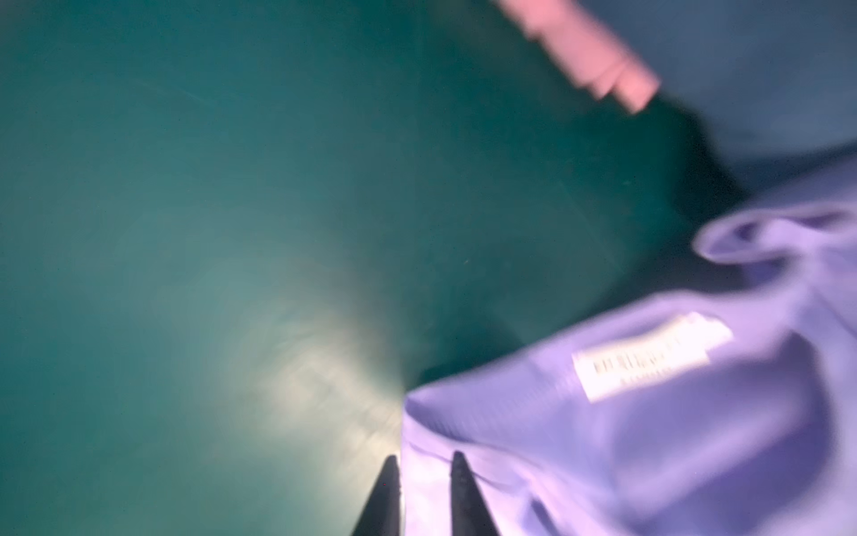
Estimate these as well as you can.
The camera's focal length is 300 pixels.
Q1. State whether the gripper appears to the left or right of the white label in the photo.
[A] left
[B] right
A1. [A]

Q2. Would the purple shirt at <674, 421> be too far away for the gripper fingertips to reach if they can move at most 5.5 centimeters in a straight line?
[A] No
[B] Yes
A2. [B]

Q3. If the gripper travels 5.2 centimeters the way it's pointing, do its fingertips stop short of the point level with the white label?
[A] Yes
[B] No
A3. [B]

